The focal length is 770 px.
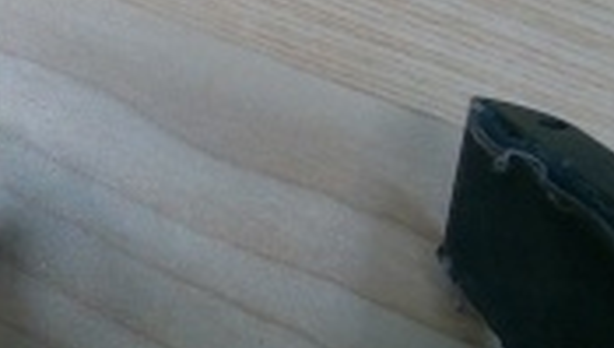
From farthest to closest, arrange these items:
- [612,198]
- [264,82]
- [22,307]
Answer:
1. [264,82]
2. [22,307]
3. [612,198]

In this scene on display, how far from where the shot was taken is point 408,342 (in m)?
0.107

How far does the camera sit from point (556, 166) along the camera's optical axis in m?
0.081

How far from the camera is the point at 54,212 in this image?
105 millimetres

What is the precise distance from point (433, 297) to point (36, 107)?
6.3 cm

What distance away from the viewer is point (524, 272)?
85 millimetres

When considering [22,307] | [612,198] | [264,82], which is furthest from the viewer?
[264,82]

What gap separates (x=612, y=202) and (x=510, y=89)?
0.056m

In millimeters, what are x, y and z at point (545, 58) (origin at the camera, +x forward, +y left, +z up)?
(132, -37, 19)

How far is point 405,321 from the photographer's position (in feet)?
0.356

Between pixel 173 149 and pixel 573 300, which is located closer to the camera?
pixel 573 300

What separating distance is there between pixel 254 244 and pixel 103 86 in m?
0.034

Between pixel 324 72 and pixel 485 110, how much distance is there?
35mm

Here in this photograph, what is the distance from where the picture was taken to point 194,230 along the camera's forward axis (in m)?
0.108

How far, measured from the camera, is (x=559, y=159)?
82 mm

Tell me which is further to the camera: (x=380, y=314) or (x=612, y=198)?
(x=380, y=314)

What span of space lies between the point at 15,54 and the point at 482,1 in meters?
0.078

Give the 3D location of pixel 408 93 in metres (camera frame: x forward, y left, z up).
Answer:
(0.124, -0.015, 0.013)

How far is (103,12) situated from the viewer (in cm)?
12.0

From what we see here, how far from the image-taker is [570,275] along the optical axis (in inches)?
3.06

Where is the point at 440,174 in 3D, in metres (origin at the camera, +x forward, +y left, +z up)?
(0.119, -0.019, 0.000)

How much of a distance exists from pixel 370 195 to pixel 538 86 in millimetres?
35

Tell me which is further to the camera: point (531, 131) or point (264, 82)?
point (264, 82)
